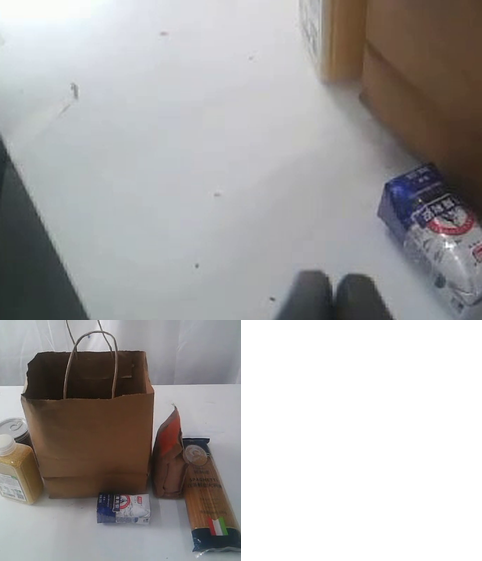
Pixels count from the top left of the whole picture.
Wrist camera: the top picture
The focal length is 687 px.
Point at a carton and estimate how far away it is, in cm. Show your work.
Pixel: (449, 249)
Endpoints: (415, 263), (472, 213)
Span in the image = sqrt((472 - 415)^2 + (263 - 213)^2) = 76 px
Real span ≈ 5.2 cm
Depth = focal length * real span / span in the image = 687 * 5.2 / 76 = 47.0 cm
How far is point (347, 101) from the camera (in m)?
0.599
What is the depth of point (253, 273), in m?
0.493
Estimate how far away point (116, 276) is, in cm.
49.2
